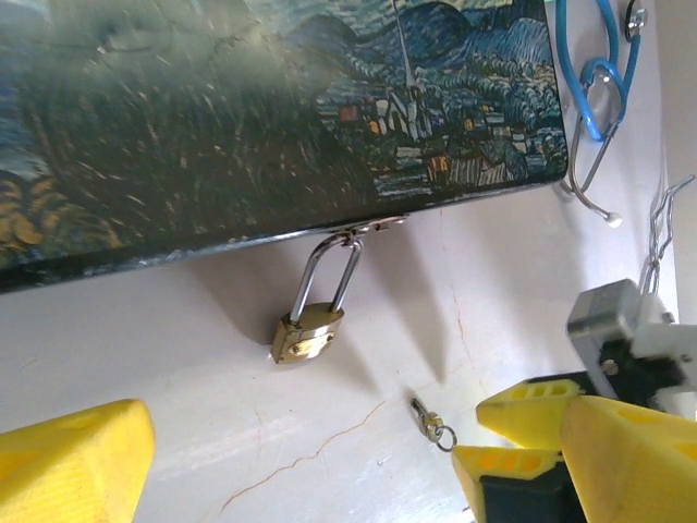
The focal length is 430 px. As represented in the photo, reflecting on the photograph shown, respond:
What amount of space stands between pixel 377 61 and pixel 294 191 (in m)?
0.053

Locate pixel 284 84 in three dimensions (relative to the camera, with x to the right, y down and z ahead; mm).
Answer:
(-17, -46, 112)

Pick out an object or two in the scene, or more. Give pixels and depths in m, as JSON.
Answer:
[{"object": "starry-night tin", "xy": [272, 109], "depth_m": 0.110}, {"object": "key", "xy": [427, 416], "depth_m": 0.257}, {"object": "small brass padlock", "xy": [308, 333], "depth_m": 0.186}]

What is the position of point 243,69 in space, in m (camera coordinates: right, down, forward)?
(-0.026, -0.047, 0.105)

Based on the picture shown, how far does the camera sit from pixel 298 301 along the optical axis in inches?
6.85

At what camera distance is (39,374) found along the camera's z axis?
0.147 meters

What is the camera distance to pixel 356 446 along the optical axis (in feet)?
0.746

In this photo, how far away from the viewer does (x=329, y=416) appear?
21.8 cm

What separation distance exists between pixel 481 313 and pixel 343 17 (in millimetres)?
222

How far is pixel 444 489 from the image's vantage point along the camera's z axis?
10.44 inches

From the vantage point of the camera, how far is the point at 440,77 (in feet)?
0.496

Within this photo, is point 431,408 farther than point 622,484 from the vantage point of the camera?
Yes

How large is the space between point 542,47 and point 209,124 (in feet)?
0.557

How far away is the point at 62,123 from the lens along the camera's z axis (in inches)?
3.20

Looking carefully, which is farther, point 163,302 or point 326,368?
point 326,368

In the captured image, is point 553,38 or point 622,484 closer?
point 622,484

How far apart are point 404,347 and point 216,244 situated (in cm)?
17.3

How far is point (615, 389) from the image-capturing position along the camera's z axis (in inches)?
6.79
